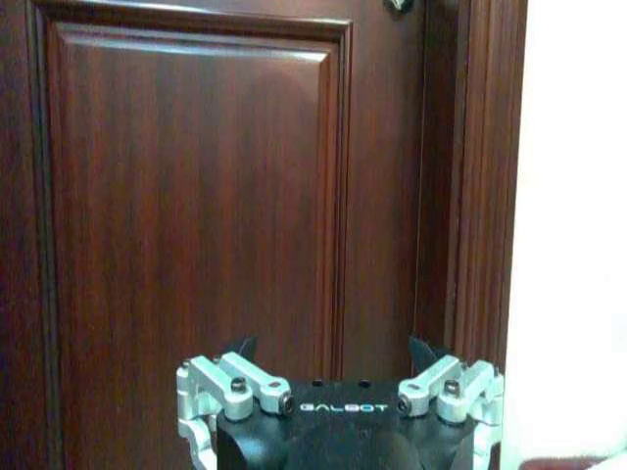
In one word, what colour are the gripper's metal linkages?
Silver
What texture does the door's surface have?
Glossy wood grain
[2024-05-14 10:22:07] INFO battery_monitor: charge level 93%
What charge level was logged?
The logged charge level was 93%.
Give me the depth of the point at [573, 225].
approx. 42.0 cm
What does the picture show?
A black and silver robot gripper is in front of a dark reddish-brown wooden door, with a bright white area on the right.
